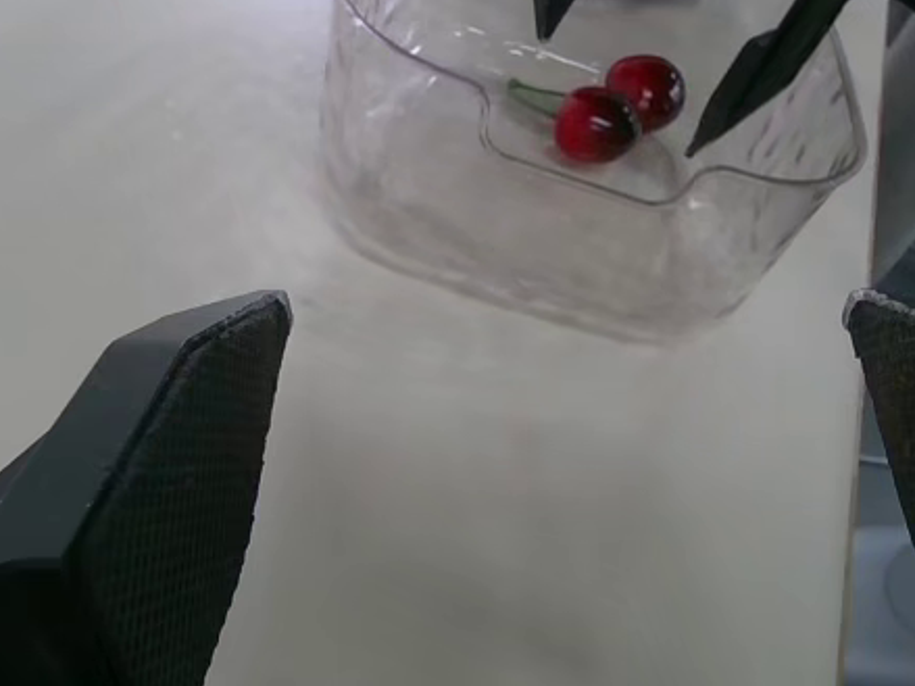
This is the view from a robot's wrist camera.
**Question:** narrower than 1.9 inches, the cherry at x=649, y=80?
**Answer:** Yes

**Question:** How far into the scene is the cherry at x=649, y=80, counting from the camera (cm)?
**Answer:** 30.7

